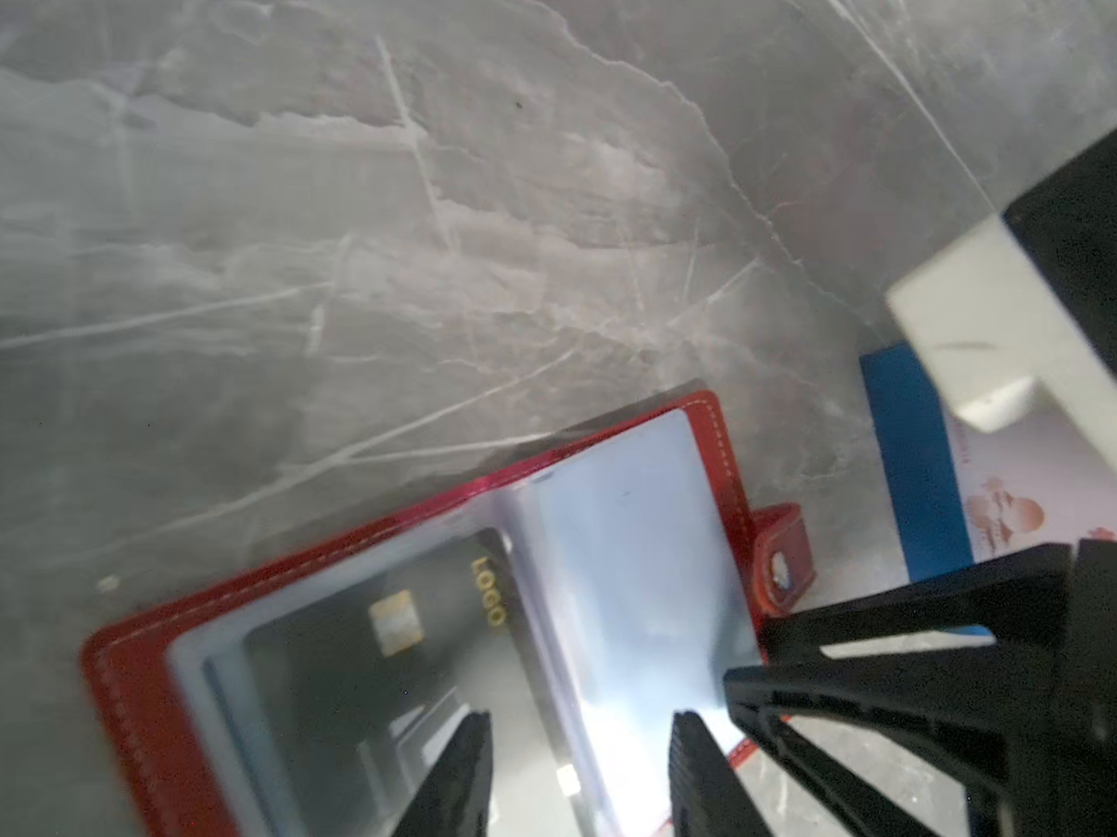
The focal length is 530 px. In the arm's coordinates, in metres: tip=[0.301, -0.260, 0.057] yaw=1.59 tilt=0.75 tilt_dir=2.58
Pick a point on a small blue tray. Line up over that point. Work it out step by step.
Small blue tray: at (915, 469)
Going straight down, the gripper lands at: (584, 745)
Error right in the image ≈ 0.156 m
Error up in the image ≈ 0.055 m
Image right, in the arm's axes = (cos(yaw), sin(yaw)) = (cos(1.59), sin(1.59)) = (-0.019, 1.000)
Image up, in the arm's axes = (-sin(yaw), cos(yaw)) = (-1.000, -0.019)
Move = error right · image right + error up · image up = 0.156 · (-0.019, 1.000) + 0.055 · (-1.000, -0.019) = (-0.058, 0.155) m
Goal = tip + move = (0.301, -0.260) + (-0.058, 0.155) = (0.243, -0.105) m
Distance to move = √((-0.058)² + 0.155²) = 0.165 m
Lined up to begin with (within 0.02 m)? 0.165 ≥ 0.02, so no
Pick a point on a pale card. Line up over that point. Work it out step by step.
Pale card: at (1042, 487)
Going straight down, the gripper lands at: (584, 745)
Error right in the image ≈ 0.186 m
Error up in the image ≈ 0.048 m
Image right, in the arm's axes = (cos(yaw), sin(yaw)) = (cos(1.59), sin(1.59)) = (-0.019, 1.000)
Image up, in the arm's axes = (-sin(yaw), cos(yaw)) = (-1.000, -0.019)
Move = error right · image right + error up · image up = 0.186 · (-0.019, 1.000) + 0.048 · (-1.000, -0.019) = (-0.052, 0.185) m
Goal = tip + move = (0.301, -0.260) + (-0.052, 0.185) = (0.249, -0.075) m
Distance to move = √((-0.052)² + 0.185²) = 0.192 m
Lined up to begin with (within 0.02 m)? 0.192 ≥ 0.02, so no
